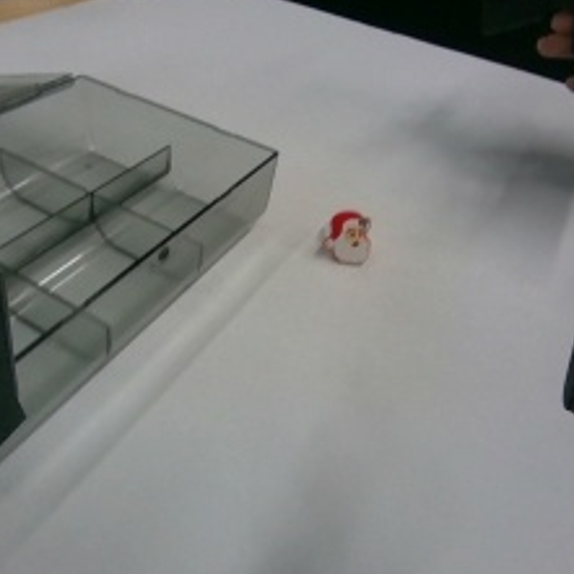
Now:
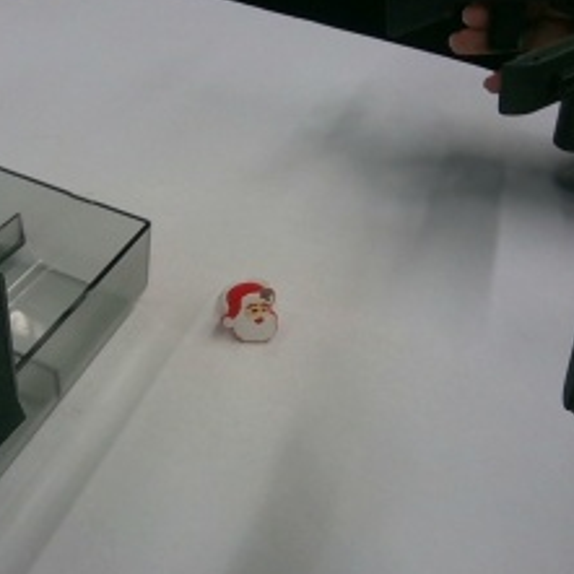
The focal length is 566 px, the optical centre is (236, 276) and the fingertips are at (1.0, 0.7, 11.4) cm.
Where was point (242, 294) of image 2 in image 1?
[344, 220]
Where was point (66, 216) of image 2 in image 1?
[208, 148]
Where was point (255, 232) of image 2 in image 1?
[353, 189]
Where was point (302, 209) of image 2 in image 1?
[392, 178]
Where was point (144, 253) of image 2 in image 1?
[269, 177]
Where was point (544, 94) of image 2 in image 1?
out of view
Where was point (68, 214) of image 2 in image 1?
[211, 145]
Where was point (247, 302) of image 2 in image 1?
[348, 227]
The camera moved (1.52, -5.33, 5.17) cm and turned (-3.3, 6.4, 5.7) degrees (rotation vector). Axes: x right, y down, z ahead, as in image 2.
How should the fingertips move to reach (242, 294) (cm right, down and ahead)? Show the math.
In image 1: (344, 220)
Lens distortion: small
Without the rotation = (344, 220) rotated by (3.3, -6.4, -5.7) degrees = (273, 181)
Shift in y = 181 − 294 = -113 px
Pixels from centre = 181 − 276 = -95 px
Depth = (focal length × move down − pixels from centre × move ahead) / shift = (566 × (-5.33) − (-95) × 5.17) / (-113) = (-3016.78 − (-491.15)) / (-113) = -2525.63 / (-113) = 22.4 cm
Right of the camera = (x − centre x) × depth / focal length = (242 − 236) × 22.4 / 566 = 0.2 cm
Down from the camera = (y − centre y) × depth / focal length = (294 − 276) × 22.4 / 566 = 0.7 cm
Offset = (right, down, depth) − fingertips = (0.2, 0.7, 22.4) − (1.0, 0.7, 11.4) = (-0.8, 0.0, 11.0) cm
Is that point where the fingertips would close? no
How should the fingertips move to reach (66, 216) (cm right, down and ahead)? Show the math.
In image 1: (208, 148)
Lens distortion: small
Without the rotation = (208, 148) rotated by (3.3, -6.4, -5.7) degrees = (129, 118)
Shift in y = 118 − 216 = -98 px
Pixels from centre = 118 − 276 = -158 px
Depth = (focal length × move down − pixels from centre × move ahead) / shift = (566 × (-5.33) − (-158) × 5.17) / (-98) = (-3016.78 − (-816.86)) / (-98) = -2199.92 / (-98) = 22.4 cm
Right of the camera = (x − centre x) × depth / focal length = (66 − 236) × 22.4 / 566 = -6.7 cm
Down from the camera = (y − centre y) × depth / focal length = (216 − 276) × 22.4 / 566 = -2.4 cm
Offset = (right, down, depth) − fingertips = (-6.7, -2.4, 22.4) − (1.0, 0.7, 11.4) = (-7.7, -3.1, 11.0) cm
Is that point where the fingertips would close? no
